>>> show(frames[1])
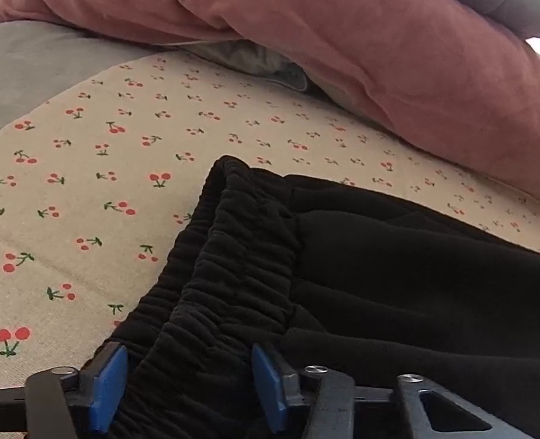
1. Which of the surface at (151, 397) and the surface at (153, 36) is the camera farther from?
Comparing the surface at (151, 397) with the surface at (153, 36), the object at greater depth is the surface at (153, 36).
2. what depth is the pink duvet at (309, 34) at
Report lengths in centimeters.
The range from the camera to the pink duvet at (309, 34) is 42.8 centimetres.
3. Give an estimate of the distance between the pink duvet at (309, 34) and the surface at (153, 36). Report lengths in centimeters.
The segment joining the pink duvet at (309, 34) and the surface at (153, 36) has a length of 18.1 centimetres.
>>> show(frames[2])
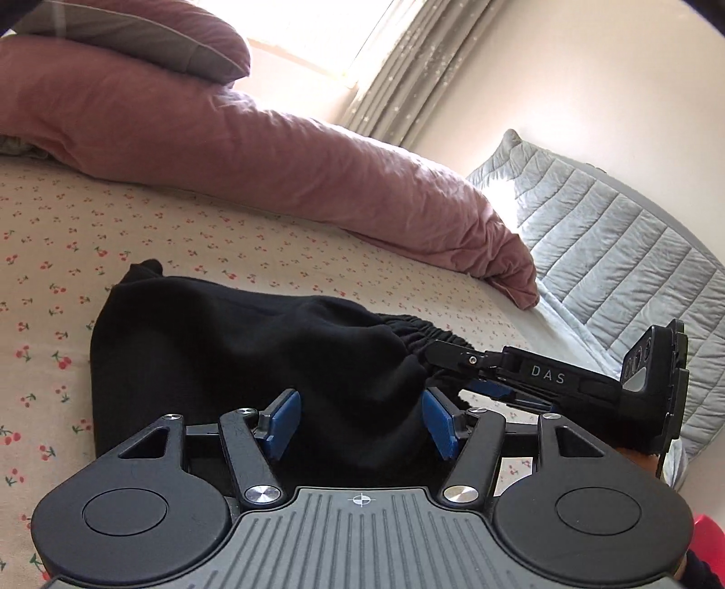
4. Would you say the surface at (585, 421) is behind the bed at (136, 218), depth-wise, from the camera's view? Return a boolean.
false
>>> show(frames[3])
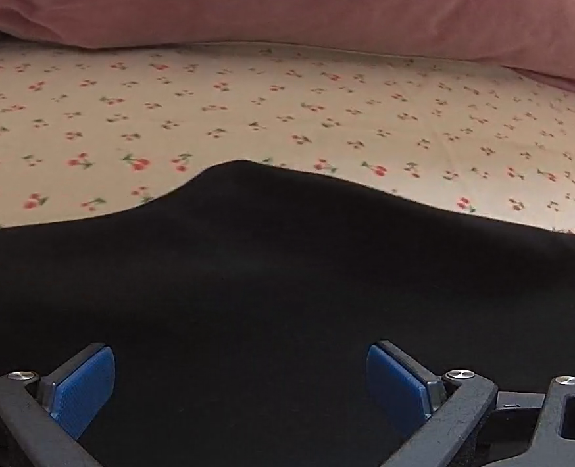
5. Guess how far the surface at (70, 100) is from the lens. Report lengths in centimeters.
The surface at (70, 100) has a depth from the camera of 34.2 centimetres.
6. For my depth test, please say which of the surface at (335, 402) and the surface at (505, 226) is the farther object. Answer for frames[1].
When the surface at (335, 402) and the surface at (505, 226) are compared by camera distance, the farther is the surface at (505, 226).
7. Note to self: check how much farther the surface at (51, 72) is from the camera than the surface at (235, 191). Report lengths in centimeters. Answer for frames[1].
Relative to the surface at (235, 191), the surface at (51, 72) is further back by 13.9 centimetres.
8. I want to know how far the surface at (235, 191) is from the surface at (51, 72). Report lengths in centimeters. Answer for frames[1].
The actual distance between the surface at (235, 191) and the surface at (51, 72) is close to 26.0 centimetres.
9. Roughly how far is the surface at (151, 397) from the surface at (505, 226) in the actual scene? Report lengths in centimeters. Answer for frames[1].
In the real scene, the surface at (151, 397) and the surface at (505, 226) are separated by 38.6 centimetres, point to point.
